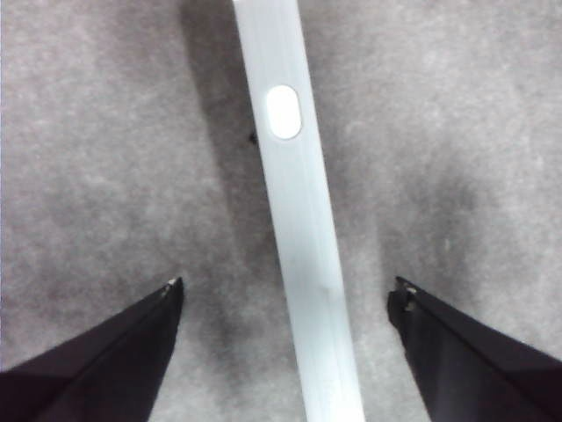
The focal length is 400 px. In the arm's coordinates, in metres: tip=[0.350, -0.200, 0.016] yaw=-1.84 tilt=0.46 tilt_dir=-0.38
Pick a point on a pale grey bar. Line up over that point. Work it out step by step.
Pale grey bar: at (304, 246)
Where the gripper would land: (287, 292)
Offset right in the picture: about 0.005 m
Offset up in the picture: about 0.015 m
Picture right, in the arm's axes = (cos(yaw), sin(yaw)) = (cos(-1.84), sin(-1.84)) = (-0.266, -0.964)
Picture up, in the arm's axes = (-sin(yaw), cos(yaw)) = (0.964, -0.266)
Move = offset right * picture right + offset up * picture up = 0.005 * (-0.266, -0.964) + 0.015 * (0.964, -0.266) = (0.013, -0.009) m
Goal = tip + move = (0.350, -0.200) + (0.013, -0.009) = (0.363, -0.209) m
Distance to move = sqrt(0.013^2 + (-0.009)^2) = 0.016 m
Lined up already (within 0.02 m)? 0.016 < 0.02, so yes
